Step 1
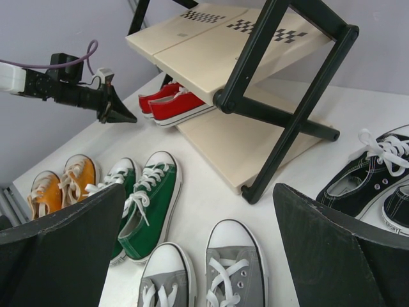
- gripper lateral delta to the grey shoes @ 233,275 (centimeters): right 4.1
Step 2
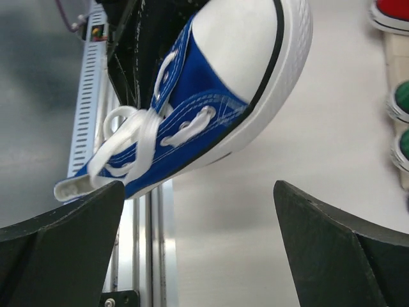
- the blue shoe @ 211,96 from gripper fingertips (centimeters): 5.7
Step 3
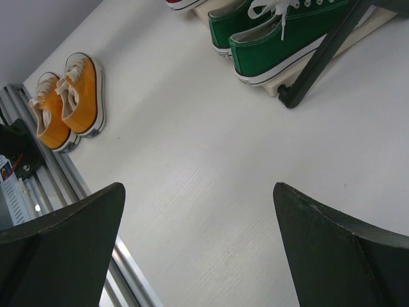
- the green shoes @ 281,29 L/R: right
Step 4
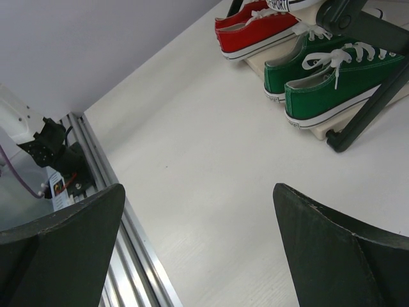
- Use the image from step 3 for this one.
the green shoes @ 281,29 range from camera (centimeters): 32.6
